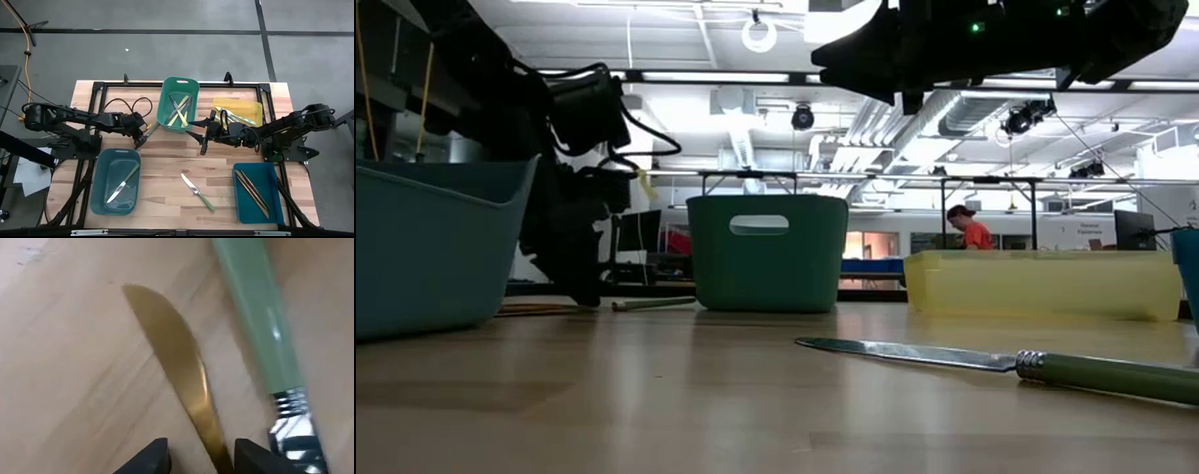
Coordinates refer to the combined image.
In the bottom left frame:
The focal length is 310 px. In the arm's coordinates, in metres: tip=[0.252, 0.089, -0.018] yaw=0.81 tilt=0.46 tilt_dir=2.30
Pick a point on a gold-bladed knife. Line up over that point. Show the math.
Gold-bladed knife: at (188, 406)
Where the gripper would land: (204, 452)
Error right in the image: about -0.007 m
Error up in the image: about 0.016 m
Image right, in the arm's axes = (cos(yaw), sin(yaw)) = (cos(0.81), sin(0.81)) = (0.689, 0.724)
Image up, in the arm's axes = (-sin(yaw), cos(yaw)) = (-0.724, 0.689)
Move = error right * image right + error up * image up = -0.007 * (0.689, 0.724) + 0.016 * (-0.724, 0.689) = (-0.016, 0.006) m
New position = tip + move = (0.252, 0.089) + (-0.016, 0.006) = (0.236, 0.095) m
Length of the move = sqrt((-0.016)^2 + 0.006^2) = 0.017 m
Lined up to begin with (within 0.02 m)? 0.017 < 0.02, so yes
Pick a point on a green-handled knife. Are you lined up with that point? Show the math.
Green-handled knife: at (260, 330)
Where the gripper would land: (204, 452)
Error right in the image: about 0.017 m
Error up in the image: about 0.041 m
Image right, in the arm's axes = (cos(yaw), sin(yaw)) = (cos(0.81), sin(0.81)) = (0.689, 0.724)
Image up, in the arm's axes = (-sin(yaw), cos(yaw)) = (-0.724, 0.689)
Move = error right * image right + error up * image up = 0.017 * (0.689, 0.724) + 0.041 * (-0.724, 0.689) = (-0.018, 0.041) m
New position = tip + move = (0.252, 0.089) + (-0.018, 0.041) = (0.234, 0.130) m
Length of the move = sqrt((-0.018)^2 + 0.041^2) = 0.045 m
Lined up (within 0.02 m)? 0.045 >= 0.02, so no
